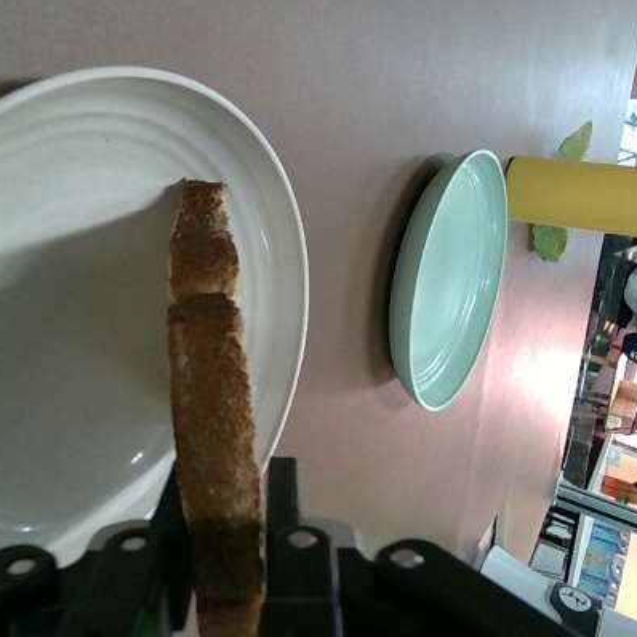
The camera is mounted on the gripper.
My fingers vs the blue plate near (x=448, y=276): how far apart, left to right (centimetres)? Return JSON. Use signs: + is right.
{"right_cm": 15.0}
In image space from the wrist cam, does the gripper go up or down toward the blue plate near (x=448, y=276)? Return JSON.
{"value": "up"}
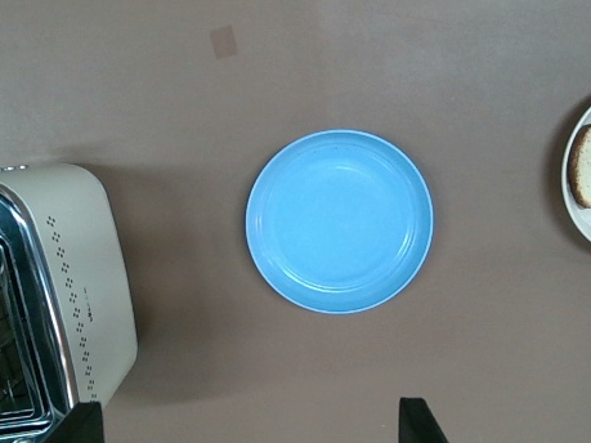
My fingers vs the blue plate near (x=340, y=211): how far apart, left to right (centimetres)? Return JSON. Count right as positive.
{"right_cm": 6.9}
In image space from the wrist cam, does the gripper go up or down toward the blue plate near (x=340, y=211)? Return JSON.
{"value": "up"}
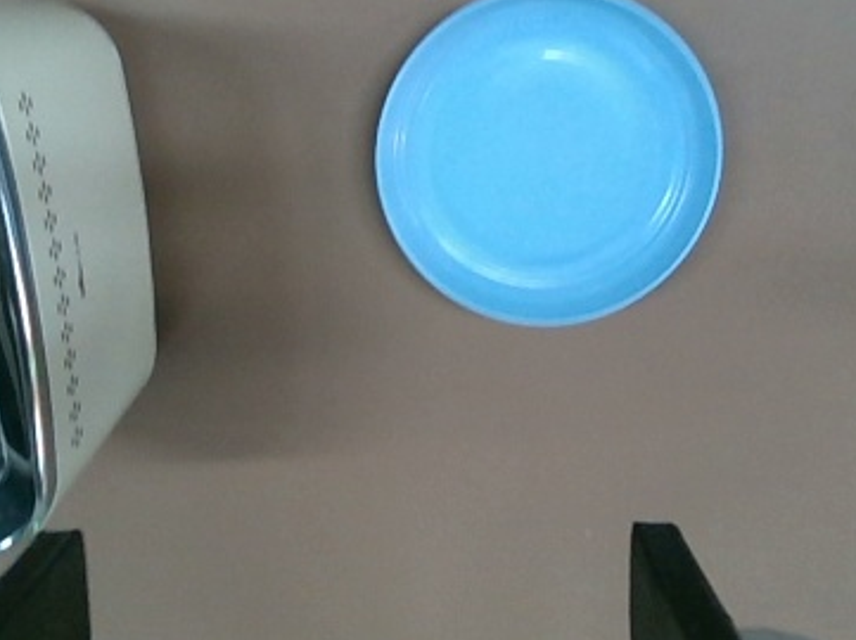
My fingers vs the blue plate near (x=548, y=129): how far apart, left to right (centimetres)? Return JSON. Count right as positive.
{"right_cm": 8.4}
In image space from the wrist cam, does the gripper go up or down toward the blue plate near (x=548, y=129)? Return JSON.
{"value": "up"}
